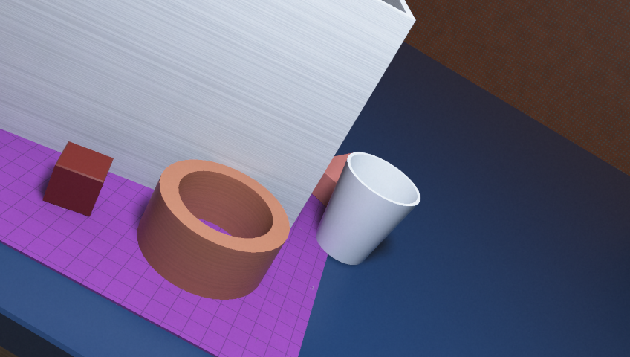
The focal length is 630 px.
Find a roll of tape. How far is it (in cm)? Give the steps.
Pixel: (203, 247)
Edge pixels: (150, 200), (273, 261)
Apparent size = sqrt((273 - 150)**2 + (261 - 200)**2) = 137 px
True size ~ 9.9 cm
Distance = focal length * true size / apparent size = 630 * 9.9 / 137 = 45.5 cm
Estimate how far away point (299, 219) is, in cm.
59.7
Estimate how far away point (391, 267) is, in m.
0.61
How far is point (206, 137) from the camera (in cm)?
50.1
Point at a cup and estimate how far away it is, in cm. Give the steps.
Pixel: (363, 208)
Edge pixels: (320, 245), (394, 167)
Apparent size = sqrt((394 - 320)**2 + (245 - 167)**2) = 108 px
True size ~ 10.1 cm
Distance = focal length * true size / apparent size = 630 * 10.1 / 108 = 58.9 cm
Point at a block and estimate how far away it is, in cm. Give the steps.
Pixel: (77, 178)
Edge pixels: (66, 208), (89, 148)
Apparent size = sqrt((89 - 66)**2 + (208 - 148)**2) = 64 px
True size ~ 4.6 cm
Distance = focal length * true size / apparent size = 630 * 4.6 / 64 = 45.3 cm
